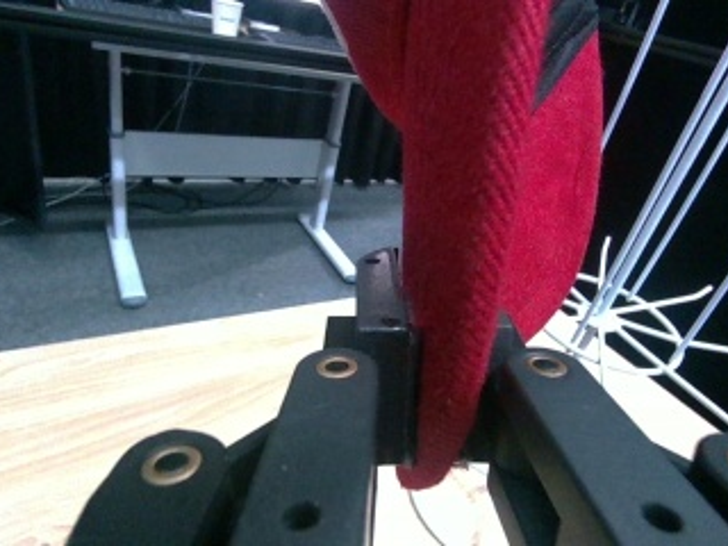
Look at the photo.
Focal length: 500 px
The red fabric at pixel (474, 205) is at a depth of 0.068 metres.
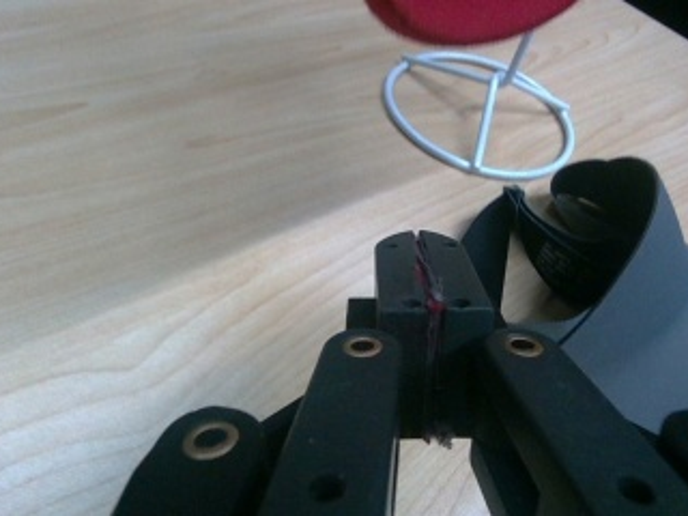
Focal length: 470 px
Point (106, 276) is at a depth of 0.202 metres.
